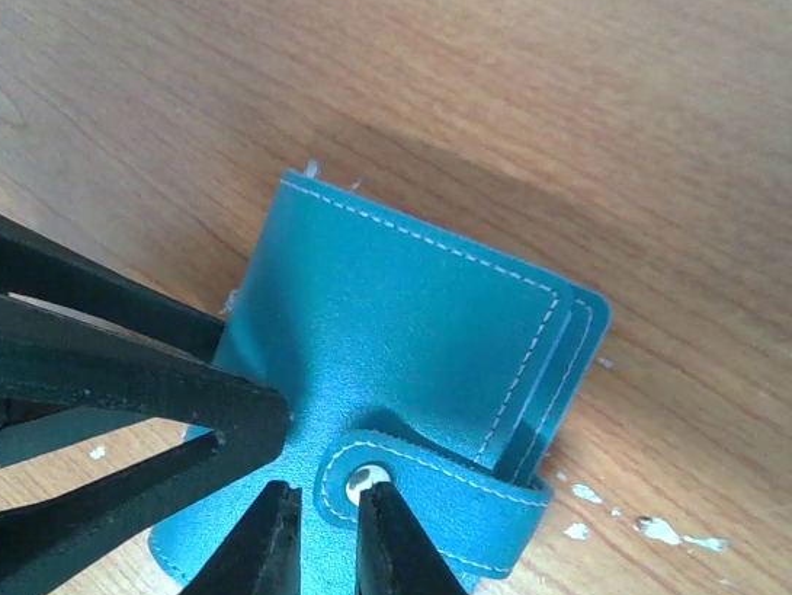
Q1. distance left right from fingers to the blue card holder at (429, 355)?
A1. Right by 1.9 centimeters

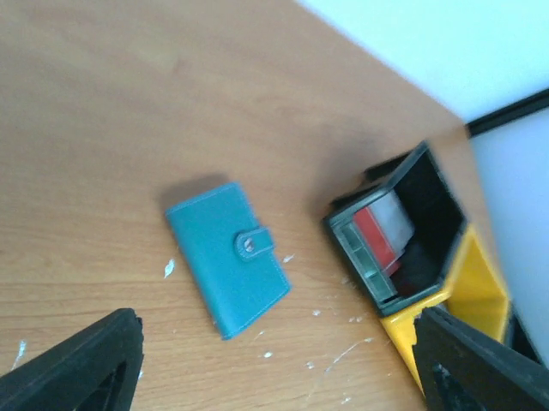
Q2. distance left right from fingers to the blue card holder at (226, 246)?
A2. Left by 3.8 centimeters

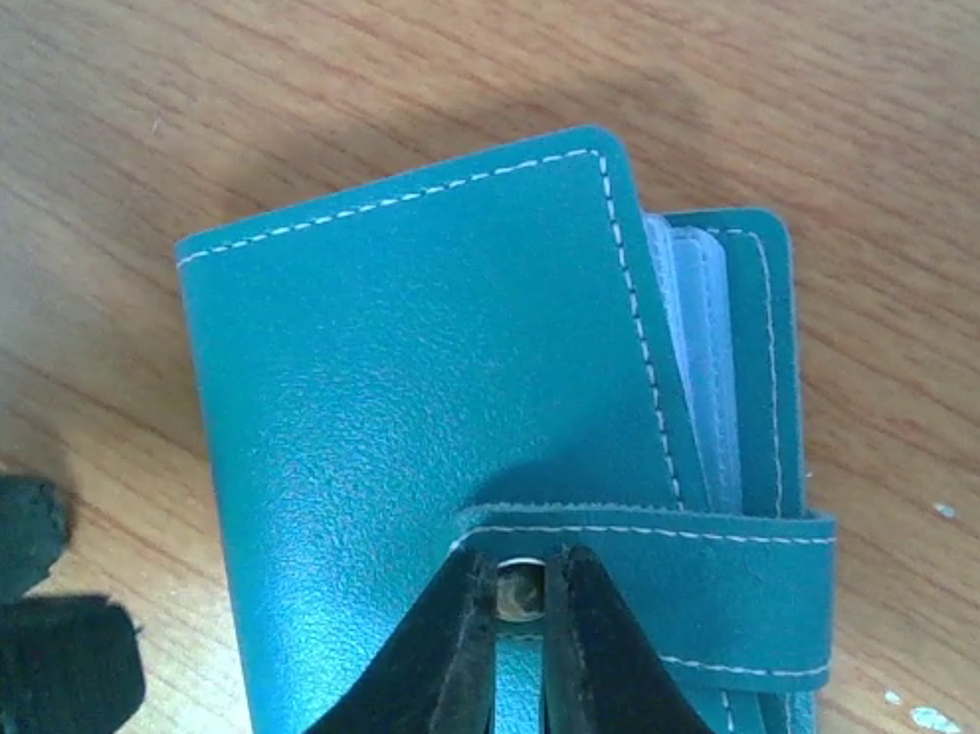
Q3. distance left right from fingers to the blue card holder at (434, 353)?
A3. Left by 1.2 centimeters

